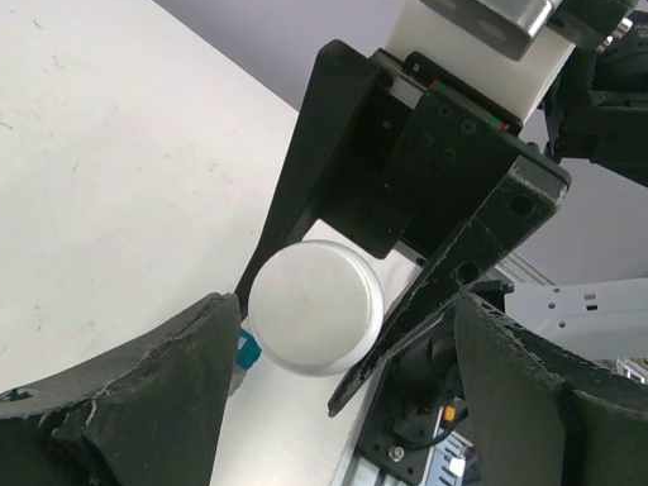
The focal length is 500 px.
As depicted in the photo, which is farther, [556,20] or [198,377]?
[556,20]

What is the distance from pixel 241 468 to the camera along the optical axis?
1.267ft

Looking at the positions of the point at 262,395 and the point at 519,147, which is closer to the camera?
the point at 519,147

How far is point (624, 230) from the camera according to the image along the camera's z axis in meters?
0.643

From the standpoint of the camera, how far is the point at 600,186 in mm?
622

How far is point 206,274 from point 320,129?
31.0 centimetres

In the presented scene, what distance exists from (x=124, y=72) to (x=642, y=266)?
2.310 feet

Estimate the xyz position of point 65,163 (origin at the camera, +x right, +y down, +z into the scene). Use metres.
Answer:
(-0.235, -0.072, 0.459)

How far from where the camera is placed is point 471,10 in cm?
13.6

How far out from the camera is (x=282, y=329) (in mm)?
156

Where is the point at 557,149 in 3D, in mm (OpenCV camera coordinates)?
(114, -45, 236)

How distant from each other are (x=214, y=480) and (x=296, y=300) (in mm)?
279

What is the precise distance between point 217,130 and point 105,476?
0.535 metres

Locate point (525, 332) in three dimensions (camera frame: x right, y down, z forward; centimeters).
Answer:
(4.4, 2.0, 10.7)

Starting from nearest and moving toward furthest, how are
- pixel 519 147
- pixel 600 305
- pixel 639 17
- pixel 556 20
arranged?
pixel 556 20 → pixel 519 147 → pixel 639 17 → pixel 600 305

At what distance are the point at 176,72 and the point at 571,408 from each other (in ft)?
1.992

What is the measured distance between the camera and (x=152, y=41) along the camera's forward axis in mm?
602

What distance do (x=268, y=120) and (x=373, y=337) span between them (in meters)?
0.508

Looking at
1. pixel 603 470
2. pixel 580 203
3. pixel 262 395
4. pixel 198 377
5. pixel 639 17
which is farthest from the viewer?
pixel 580 203

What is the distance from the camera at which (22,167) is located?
43.7 centimetres

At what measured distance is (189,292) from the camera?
0.447 metres

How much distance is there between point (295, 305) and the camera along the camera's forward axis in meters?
0.157

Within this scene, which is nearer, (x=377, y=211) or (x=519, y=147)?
(x=519, y=147)
